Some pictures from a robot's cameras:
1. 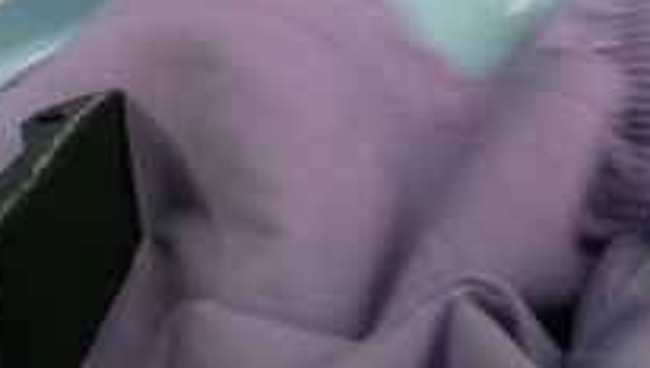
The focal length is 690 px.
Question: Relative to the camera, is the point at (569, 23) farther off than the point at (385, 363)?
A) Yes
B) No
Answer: A)

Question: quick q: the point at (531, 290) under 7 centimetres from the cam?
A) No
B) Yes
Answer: A)

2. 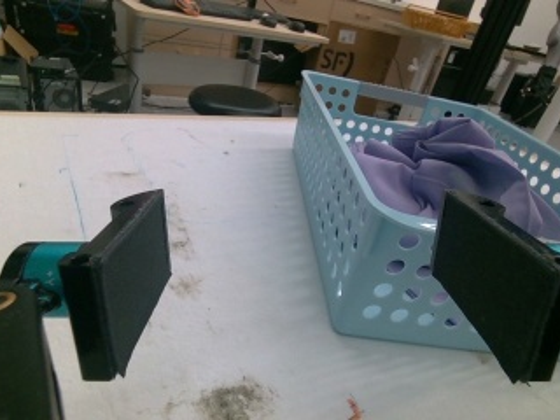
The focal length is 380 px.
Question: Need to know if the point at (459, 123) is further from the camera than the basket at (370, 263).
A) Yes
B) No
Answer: A)

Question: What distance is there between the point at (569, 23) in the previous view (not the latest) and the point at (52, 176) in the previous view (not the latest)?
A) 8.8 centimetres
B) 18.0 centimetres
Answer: A)

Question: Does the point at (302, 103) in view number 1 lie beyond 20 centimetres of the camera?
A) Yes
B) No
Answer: B)

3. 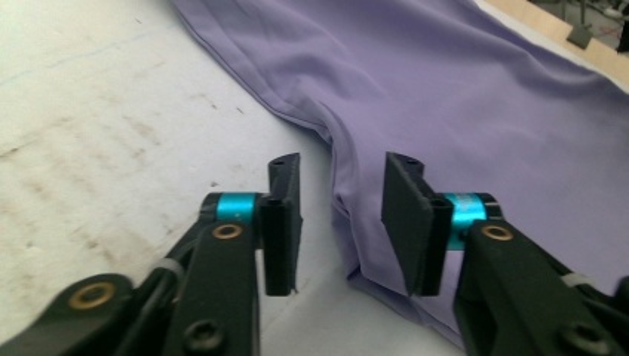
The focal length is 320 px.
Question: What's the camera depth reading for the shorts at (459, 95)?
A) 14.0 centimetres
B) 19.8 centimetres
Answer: B)

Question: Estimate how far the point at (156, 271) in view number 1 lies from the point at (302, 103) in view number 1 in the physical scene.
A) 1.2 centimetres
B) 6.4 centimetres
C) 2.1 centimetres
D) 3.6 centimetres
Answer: D)

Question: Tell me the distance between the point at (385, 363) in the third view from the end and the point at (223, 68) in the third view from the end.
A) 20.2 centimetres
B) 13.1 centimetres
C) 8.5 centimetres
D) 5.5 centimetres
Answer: D)

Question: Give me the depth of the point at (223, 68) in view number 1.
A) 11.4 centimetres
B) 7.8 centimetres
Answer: A)

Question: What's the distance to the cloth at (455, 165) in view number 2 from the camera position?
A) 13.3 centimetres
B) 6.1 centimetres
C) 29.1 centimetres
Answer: C)

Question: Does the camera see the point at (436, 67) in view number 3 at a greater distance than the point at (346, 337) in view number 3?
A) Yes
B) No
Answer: A)

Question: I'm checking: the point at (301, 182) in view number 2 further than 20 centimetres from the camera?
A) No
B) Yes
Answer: B)

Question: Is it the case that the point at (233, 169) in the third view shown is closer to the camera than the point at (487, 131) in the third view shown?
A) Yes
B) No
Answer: A)

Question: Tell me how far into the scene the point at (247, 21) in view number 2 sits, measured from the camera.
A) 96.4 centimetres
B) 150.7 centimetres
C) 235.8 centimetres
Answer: B)

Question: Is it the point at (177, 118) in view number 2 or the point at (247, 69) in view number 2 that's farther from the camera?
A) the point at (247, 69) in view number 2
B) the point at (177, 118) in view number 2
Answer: A)

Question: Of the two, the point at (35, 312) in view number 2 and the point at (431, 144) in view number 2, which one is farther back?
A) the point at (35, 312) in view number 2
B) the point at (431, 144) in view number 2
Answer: B)

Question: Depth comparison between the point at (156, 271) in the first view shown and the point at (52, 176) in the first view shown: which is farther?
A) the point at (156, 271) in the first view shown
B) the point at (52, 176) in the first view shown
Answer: A)

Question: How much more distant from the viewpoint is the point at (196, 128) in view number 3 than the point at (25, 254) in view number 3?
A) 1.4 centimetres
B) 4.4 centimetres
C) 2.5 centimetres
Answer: B)

